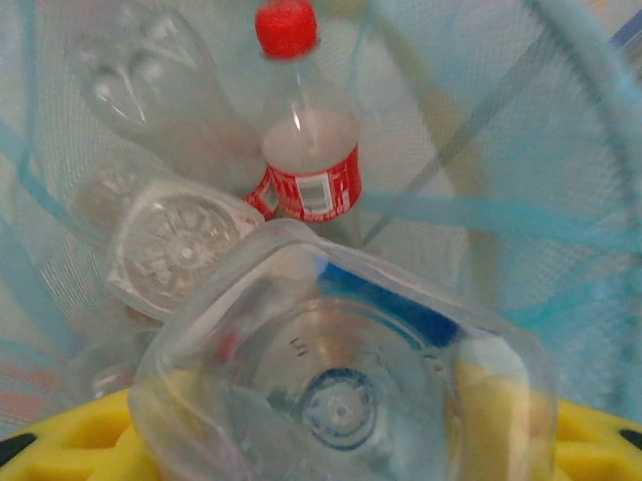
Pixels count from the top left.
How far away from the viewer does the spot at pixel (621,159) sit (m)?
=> 0.147 metres
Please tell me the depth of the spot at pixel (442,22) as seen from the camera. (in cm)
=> 20.6 centimetres
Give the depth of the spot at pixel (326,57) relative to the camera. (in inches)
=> 9.8 inches
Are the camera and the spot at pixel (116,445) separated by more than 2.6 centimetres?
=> yes
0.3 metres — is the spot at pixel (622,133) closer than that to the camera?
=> yes
